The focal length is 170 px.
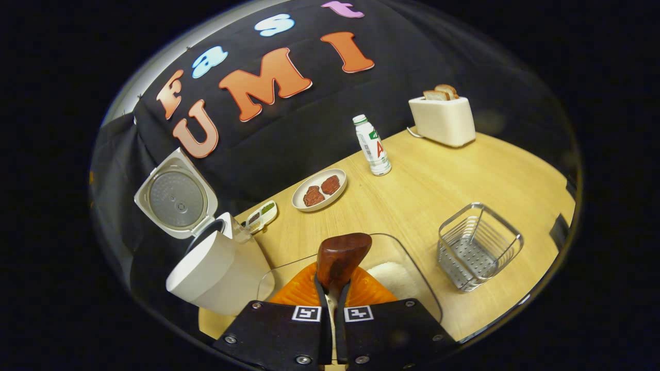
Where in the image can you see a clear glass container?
(412, 268)

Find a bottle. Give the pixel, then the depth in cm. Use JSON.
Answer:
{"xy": [373, 145], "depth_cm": 42.2}

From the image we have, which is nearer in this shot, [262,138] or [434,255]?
[434,255]

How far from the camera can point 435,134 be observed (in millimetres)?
436

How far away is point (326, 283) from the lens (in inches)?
3.84

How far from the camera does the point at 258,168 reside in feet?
2.57

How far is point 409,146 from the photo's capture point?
541 mm

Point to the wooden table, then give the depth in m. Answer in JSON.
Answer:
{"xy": [438, 181], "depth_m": 0.333}

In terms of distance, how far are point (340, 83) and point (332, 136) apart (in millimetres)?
295

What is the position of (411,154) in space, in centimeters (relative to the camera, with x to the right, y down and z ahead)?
(25.5, -12.6, 48.6)

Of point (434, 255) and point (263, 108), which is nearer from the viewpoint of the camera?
point (434, 255)

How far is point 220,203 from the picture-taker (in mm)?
780

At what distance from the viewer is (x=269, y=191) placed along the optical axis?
0.87m

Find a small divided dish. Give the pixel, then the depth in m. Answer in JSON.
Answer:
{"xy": [262, 215], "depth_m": 0.621}

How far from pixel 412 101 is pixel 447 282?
23.21 inches

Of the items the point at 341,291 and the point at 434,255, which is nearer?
the point at 341,291

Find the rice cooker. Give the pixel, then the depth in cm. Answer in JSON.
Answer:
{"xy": [216, 268], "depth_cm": 18.7}

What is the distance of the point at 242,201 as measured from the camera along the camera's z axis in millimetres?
883

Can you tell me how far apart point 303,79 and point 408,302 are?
2.694 ft

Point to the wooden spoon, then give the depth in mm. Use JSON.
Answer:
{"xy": [343, 257], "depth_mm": 89}

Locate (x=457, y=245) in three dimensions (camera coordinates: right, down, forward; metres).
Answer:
(0.181, 0.093, 0.178)

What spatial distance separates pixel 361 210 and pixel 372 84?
2.110 ft

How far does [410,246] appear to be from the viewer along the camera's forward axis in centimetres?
24.5
